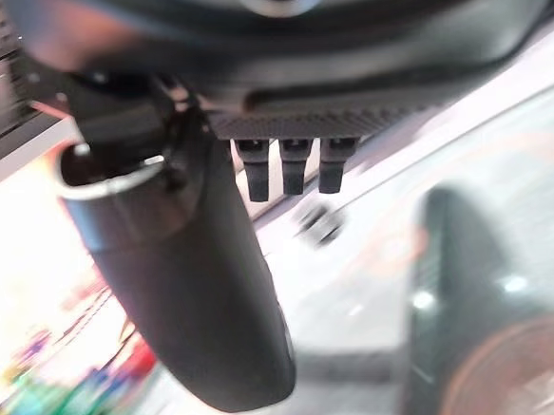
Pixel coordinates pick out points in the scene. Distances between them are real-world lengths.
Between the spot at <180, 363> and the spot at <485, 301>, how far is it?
Approx. 15.9 centimetres.

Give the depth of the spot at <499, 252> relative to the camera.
Approx. 16.6 centimetres.

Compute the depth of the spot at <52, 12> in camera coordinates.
Approx. 3.9 centimetres.

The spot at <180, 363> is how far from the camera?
Approx. 7.0 centimetres.

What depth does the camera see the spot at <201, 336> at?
Approx. 6.7 centimetres.

